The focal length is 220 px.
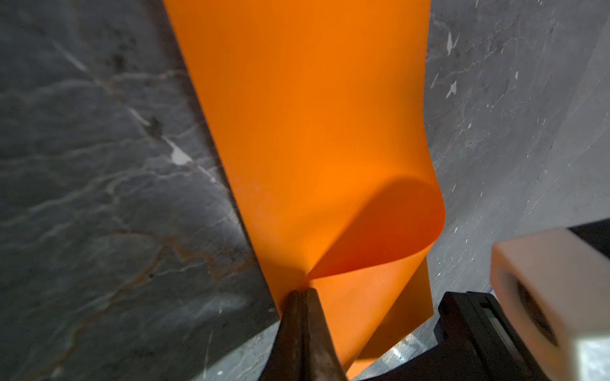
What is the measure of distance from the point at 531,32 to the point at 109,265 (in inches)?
11.07

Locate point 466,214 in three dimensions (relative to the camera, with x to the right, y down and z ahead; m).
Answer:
(0.160, 0.022, 0.221)

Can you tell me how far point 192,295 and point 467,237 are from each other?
11.23 inches

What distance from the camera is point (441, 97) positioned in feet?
0.380

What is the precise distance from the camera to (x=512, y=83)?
0.574ft

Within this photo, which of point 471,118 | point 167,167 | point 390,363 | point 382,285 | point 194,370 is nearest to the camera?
point 167,167

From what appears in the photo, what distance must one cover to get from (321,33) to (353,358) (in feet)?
0.461

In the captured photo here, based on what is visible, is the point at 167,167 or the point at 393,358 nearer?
the point at 167,167

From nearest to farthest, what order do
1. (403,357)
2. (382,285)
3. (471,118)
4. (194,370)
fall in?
(194,370), (382,285), (471,118), (403,357)

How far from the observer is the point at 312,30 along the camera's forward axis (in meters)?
0.060

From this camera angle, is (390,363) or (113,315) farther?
(390,363)

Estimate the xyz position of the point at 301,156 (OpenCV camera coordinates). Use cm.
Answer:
(-0.1, -1.1, 7.3)

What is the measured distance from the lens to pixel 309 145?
0.073 metres

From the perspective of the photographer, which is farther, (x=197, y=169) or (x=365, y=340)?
(x=365, y=340)

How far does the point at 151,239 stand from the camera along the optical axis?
5.5 centimetres

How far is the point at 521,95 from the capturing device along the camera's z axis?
0.201m

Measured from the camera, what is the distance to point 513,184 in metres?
0.319

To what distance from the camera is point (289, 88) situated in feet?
0.205

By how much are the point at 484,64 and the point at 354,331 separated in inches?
6.51

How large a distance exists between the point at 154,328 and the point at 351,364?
0.104 metres

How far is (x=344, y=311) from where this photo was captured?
0.105m

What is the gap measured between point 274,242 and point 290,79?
50mm

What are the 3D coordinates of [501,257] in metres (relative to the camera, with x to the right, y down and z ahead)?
(0.065, 0.021, 0.075)
